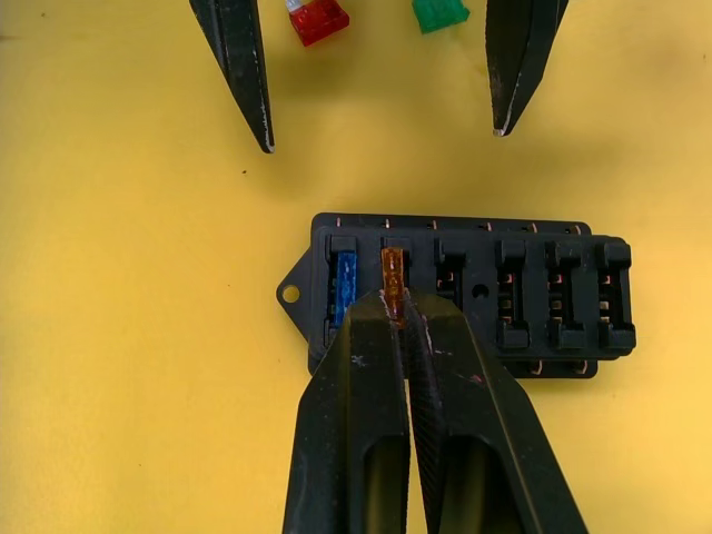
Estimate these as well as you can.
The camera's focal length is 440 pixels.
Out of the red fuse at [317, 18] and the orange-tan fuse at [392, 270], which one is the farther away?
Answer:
The red fuse.
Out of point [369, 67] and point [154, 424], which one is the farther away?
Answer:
Point [369, 67].
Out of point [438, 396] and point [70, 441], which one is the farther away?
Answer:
Point [70, 441].
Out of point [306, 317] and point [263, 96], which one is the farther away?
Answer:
Point [306, 317].
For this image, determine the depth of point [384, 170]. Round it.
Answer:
15 cm.
